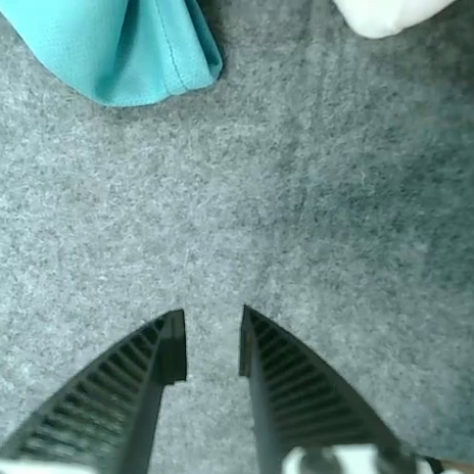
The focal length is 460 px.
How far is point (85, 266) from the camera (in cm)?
18.8
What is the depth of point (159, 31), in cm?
15.0
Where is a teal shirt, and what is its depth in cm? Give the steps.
Position in the image: (121, 51)
Edges: (33, 53), (220, 53)
Apparent span = 220 − 33 = 187 px
True span ≈ 6.1 cm
Depth = focal length × true span / apparent span = 460 × 6.1 / 187 = 15.0 cm
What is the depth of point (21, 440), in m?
0.083
